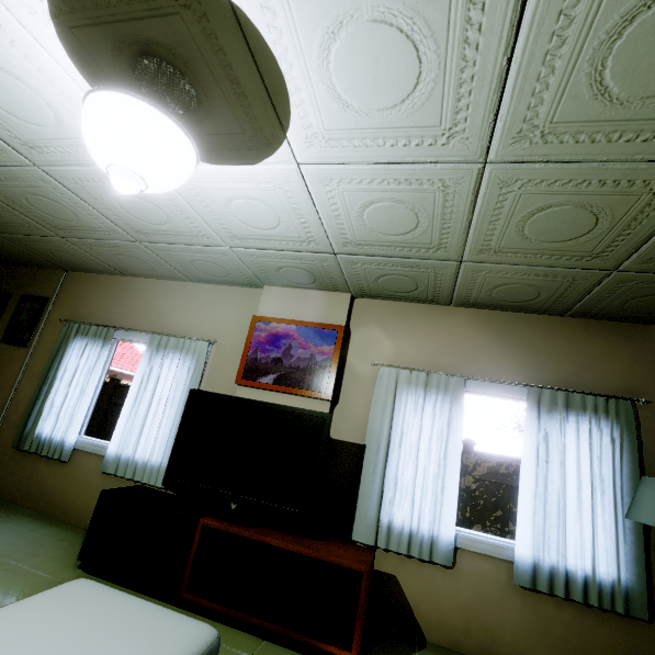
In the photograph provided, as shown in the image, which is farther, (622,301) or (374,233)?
(622,301)

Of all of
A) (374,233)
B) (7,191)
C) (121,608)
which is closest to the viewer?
(121,608)

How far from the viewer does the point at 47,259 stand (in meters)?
4.57

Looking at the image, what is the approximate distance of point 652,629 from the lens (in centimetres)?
241

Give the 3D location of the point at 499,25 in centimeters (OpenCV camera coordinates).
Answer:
(58, -102, 118)

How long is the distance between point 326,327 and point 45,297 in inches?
157

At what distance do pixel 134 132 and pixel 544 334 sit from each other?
11.1ft

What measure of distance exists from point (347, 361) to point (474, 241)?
67.0 inches

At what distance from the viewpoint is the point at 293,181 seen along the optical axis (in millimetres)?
2161

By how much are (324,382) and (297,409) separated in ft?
1.86

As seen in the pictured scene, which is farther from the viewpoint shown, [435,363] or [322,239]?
[435,363]

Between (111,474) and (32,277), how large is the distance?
3.16 meters

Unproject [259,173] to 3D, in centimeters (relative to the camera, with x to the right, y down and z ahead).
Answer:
(-41, -94, 216)

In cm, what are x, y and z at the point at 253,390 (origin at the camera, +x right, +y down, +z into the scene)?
(-74, 63, 357)

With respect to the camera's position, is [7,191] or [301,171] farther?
[7,191]

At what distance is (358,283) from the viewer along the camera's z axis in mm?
3401

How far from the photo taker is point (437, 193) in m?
2.01

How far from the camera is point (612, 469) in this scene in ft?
8.90

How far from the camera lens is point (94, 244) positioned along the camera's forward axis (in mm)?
3762

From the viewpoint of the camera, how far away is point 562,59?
1.24 meters

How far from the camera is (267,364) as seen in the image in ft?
11.7

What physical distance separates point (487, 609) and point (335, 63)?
12.0 feet

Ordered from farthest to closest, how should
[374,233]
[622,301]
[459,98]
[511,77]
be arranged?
[622,301]
[374,233]
[459,98]
[511,77]
